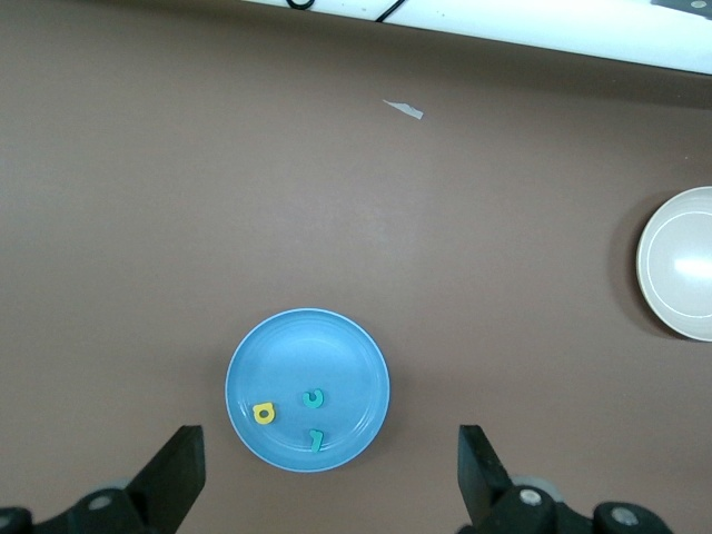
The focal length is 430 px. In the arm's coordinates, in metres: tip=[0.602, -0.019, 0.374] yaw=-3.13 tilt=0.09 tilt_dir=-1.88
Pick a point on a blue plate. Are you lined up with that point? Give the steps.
Blue plate: pixel (335, 356)
Going straight down, the gripper lands at: (343, 322)
Offset right in the image ~ -0.012 m
Offset up in the image ~ -0.044 m
Image right, in the arm's axes = (cos(yaw), sin(yaw)) = (cos(-3.13), sin(-3.13)) = (-1.000, -0.012)
Image up, in the arm's axes = (-sin(yaw), cos(yaw)) = (0.012, -1.000)
Move = offset right * image right + offset up * image up = -0.012 * (-1.000, -0.012) + (-0.044) * (0.012, -1.000) = (0.011, 0.044) m
New position = tip + move = (0.602, -0.019) + (0.011, 0.044) = (0.613, 0.025) m
Distance to move = sqrt(0.011**2 + 0.044**2) = 0.045 m
Lined up (within 0.02 m)? 0.045 >= 0.02, so no
